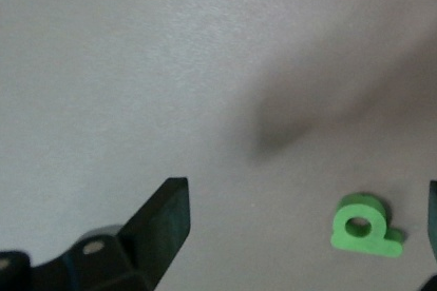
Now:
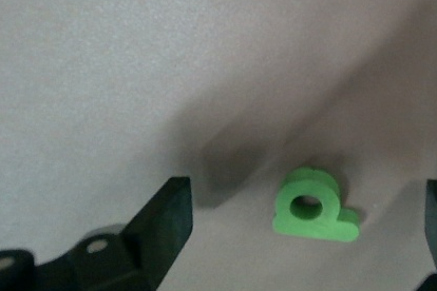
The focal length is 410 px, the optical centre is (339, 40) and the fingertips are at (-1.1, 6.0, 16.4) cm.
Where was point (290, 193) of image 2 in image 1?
[345, 215]
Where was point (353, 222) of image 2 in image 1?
[397, 241]
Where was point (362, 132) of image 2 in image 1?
[404, 164]
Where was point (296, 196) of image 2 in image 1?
[349, 217]
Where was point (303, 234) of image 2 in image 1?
[356, 249]
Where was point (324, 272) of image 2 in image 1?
[373, 283]
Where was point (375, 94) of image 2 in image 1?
[414, 133]
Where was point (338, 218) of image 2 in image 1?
[384, 237]
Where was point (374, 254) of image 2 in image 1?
[415, 269]
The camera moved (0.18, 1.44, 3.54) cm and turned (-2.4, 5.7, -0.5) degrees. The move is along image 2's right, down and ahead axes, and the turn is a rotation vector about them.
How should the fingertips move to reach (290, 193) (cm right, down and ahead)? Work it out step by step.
Match in image 1: (345, 215)
Lens distortion: small
Without the rotation = (345, 215) rotated by (2.4, -5.7, 0.5) degrees = (303, 195)
Shift in x = 303 − 290 = 13 px
Pixels from centre = 303 − 339 = -36 px
Depth = (focal length × move right − pixels from centre × move ahead) / shift = (410 × 0.18 − (-36) × 3.54) / 13 = (73.8 − (-127.44)) / 13 = 201.24 / 13 = 15.5 cm
Right of the camera = (x − centre x) × depth / focal length = (290 − 339) × 15.5 / 410 = -1.9 cm
Down from the camera = (y − centre y) × depth / focal length = (193 − 40) × 15.5 / 410 = 5.8 cm
Offset = (right, down, depth) − fingertips = (-1.9, 5.8, 15.5) − (-1.1, 6.0, 16.4) = (-0.8, -0.2, -0.9) cm
Is that point where the fingertips would close? yes
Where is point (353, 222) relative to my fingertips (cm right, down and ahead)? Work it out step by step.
Match in image 1: (397, 241)
Lens distortion: small
Without the rotation = (397, 241) rotated by (2.4, -5.7, 0.5) degrees = (353, 219)
Shift in y = 219 − 222 = -3 px, too small to triangulate
Depth by eye ≈ 15.1 cm
Right of the camera = (x − centre x) × depth / focal length = (353 − 339) × 15.1 / 410 = 0.5 cm
Down from the camera = (y − centre y) × depth / focal length = (222 − 40) × 15.1 / 410 = 6.7 cm
Offset = (right, down, depth) − fingertips = (0.5, 6.7, 15.1) − (-1.1, 6.0, 16.4) = (1.6, 0.7, -1.3) cm
Is that point where the fingertips would close? yes
